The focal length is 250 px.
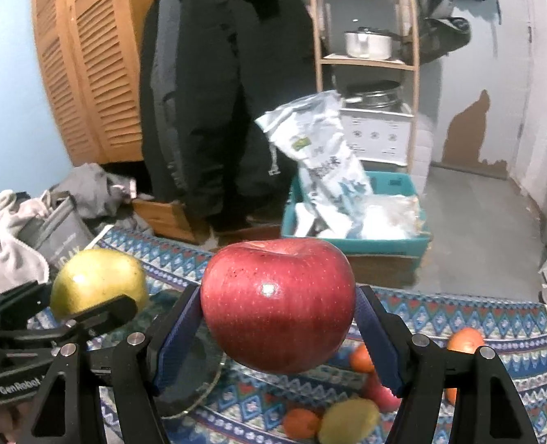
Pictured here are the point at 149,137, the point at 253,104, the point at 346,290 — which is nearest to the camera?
the point at 346,290

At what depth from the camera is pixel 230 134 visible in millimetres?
621

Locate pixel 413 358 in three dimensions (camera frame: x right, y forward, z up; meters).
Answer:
(0.044, 0.062, -0.043)

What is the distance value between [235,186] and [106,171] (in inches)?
28.58

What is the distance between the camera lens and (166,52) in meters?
0.51

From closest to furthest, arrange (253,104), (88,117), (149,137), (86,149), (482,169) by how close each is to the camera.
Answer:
(253,104)
(149,137)
(88,117)
(86,149)
(482,169)

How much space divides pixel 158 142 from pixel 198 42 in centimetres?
31.6

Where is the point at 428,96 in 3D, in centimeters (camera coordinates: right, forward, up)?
(62.9, 79.1, 51.5)

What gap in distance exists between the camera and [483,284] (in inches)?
28.40

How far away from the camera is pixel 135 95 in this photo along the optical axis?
2.195ft

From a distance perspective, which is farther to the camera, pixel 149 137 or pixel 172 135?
pixel 149 137

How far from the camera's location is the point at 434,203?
1.12m

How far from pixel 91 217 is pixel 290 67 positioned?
0.91 metres

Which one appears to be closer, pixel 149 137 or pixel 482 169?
pixel 149 137

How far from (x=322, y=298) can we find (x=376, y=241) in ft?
1.58

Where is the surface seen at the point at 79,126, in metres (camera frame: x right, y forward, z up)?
(-0.880, 0.835, 0.435)

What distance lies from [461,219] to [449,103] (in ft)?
2.35

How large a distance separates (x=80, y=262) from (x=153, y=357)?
0.11m

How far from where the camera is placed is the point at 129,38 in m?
0.53

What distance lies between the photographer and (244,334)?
0.283 feet

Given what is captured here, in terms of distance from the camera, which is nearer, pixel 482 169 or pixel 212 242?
pixel 212 242

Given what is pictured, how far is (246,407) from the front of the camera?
27.5 cm

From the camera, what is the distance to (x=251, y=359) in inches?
3.50
